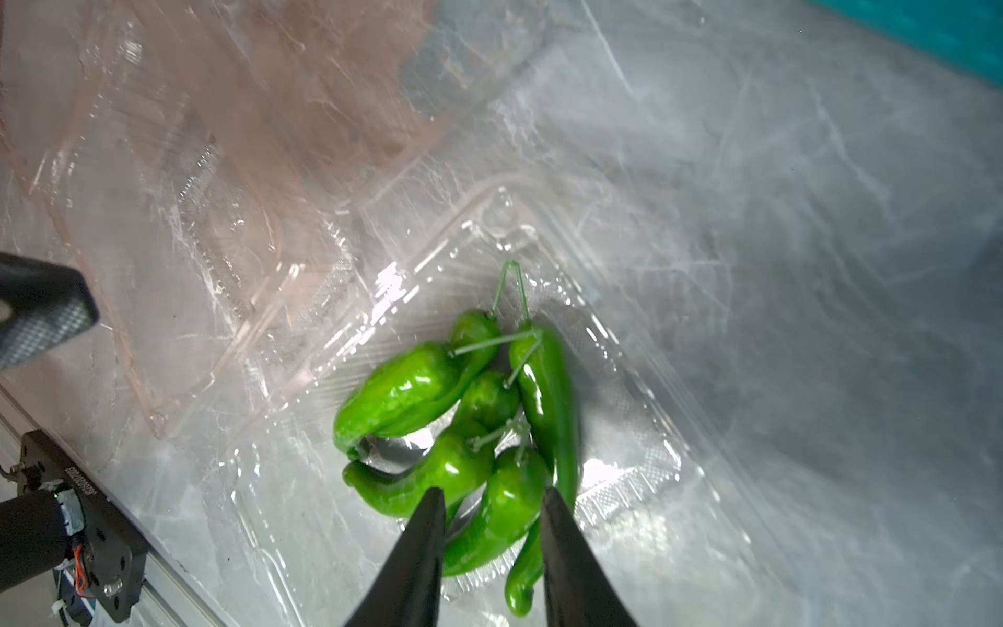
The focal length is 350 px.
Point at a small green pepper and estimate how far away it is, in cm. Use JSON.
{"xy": [506, 514], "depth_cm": 13.0}
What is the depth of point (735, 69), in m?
0.13
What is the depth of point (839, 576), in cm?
11.9
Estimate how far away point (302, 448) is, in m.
0.21
